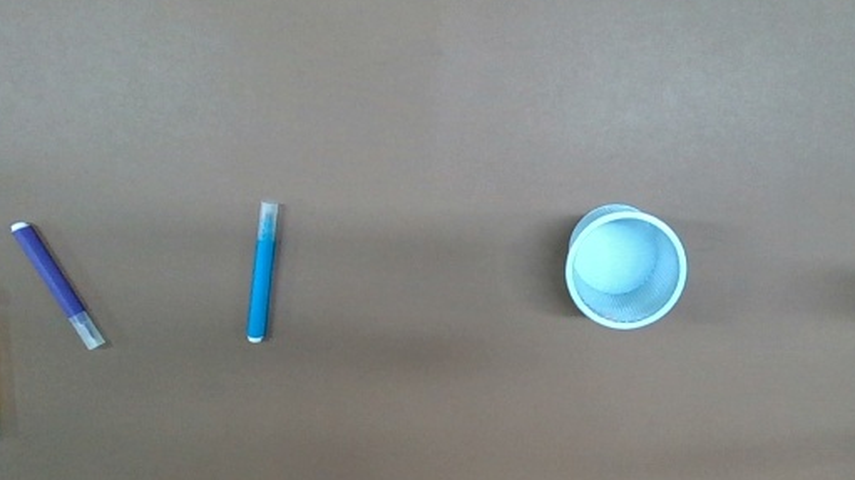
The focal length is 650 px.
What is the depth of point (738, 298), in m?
0.579
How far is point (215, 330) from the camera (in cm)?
61.3
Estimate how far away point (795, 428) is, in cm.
60.2
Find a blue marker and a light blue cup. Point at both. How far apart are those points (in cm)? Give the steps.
Blue marker: pixel (47, 270), depth ≈ 59.8 cm
Light blue cup: pixel (624, 258), depth ≈ 56.7 cm
Difference across the image ≈ 53.2 cm
Depth difference = 59.8 - 56.7 = 3.1 cm
Total distance = sqrt(difference across the image^2 + depth difference^2) = sqrt(53.2^2 + 3.1^2) = 53.3 cm
